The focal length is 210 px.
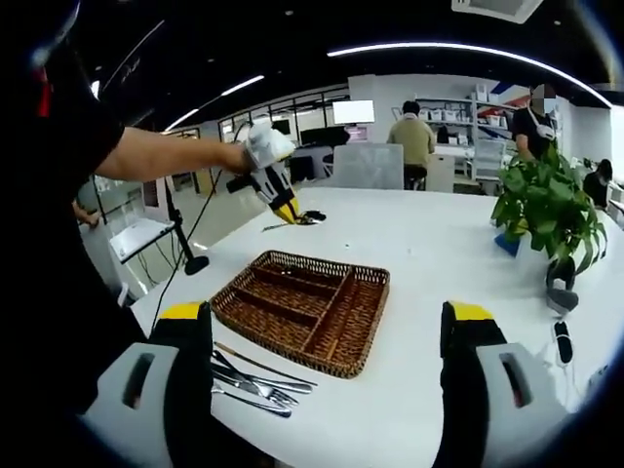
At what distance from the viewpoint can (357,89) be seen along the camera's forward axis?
4.590 metres

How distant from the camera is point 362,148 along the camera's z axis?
4.037 ft

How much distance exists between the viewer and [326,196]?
1.199 metres

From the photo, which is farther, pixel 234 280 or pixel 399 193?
pixel 399 193

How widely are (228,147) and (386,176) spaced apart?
1.022 meters

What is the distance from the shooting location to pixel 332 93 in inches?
196.19

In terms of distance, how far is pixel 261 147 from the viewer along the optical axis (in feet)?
1.033

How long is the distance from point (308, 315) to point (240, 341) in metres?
0.160

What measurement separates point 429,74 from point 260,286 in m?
5.459

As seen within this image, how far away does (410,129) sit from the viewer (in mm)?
2063

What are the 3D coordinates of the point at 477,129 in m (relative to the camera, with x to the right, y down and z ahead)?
(3.516, -2.000, 3.383)

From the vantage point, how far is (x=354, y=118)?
2978 mm

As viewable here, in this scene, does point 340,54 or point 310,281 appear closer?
point 310,281

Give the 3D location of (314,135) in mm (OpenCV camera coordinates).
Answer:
(-196, -1995, 4735)

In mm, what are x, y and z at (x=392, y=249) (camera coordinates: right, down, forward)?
(216, 99, 606)

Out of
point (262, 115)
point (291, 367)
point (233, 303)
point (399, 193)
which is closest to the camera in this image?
point (291, 367)

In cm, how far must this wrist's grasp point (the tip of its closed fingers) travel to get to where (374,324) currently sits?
25.1

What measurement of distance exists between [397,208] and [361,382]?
2.570 feet

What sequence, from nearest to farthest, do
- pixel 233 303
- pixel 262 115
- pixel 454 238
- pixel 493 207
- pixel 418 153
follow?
1. pixel 233 303
2. pixel 454 238
3. pixel 493 207
4. pixel 418 153
5. pixel 262 115

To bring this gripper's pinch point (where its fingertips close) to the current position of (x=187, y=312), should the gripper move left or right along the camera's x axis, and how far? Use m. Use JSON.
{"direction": "left", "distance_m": 0.081}

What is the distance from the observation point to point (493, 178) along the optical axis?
6.182ft

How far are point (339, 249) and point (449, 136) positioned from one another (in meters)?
4.922

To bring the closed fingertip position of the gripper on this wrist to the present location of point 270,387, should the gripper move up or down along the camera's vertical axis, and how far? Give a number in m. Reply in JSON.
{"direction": "down", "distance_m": 0.229}

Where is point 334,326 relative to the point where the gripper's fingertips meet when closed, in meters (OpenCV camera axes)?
(0.013, 0.160, 0.238)

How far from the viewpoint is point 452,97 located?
3.509 m

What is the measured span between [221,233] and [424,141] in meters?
2.953

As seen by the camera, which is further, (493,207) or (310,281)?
(493,207)
